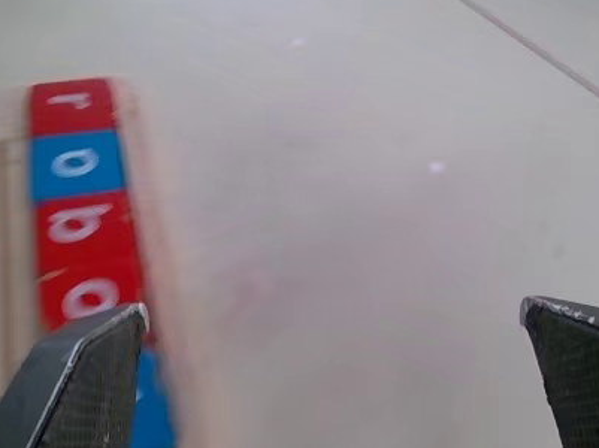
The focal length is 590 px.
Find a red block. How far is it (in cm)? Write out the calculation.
Location: (76, 105)
Edges: (30, 111), (113, 102)
Size in pixels = √((113 − 30)² + (111 − 102)²) = 83 px
Real size ≈ 3.2 cm
Depth = focal length × real size / size in pixels = 590 × 3.2 / 83 = 22.7 cm
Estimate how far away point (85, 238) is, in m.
0.20
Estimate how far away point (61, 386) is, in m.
0.07
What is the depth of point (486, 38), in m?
0.30
